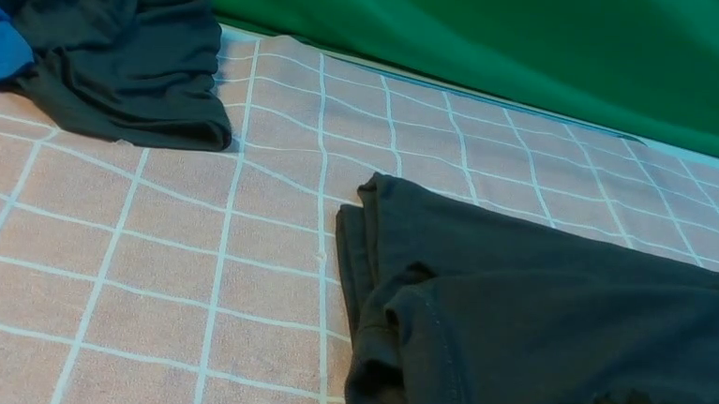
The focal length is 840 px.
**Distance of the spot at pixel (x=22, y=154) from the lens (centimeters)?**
roughly 39.7 centimeters

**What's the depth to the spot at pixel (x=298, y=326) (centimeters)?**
roughly 35.8 centimeters

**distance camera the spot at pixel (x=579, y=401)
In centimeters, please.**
roughly 33.5 centimeters

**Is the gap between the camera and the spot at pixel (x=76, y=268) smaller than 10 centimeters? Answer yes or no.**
no

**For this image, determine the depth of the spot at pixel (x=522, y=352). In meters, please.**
roughly 0.345 meters

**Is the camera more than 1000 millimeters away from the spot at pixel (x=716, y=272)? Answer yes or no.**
no

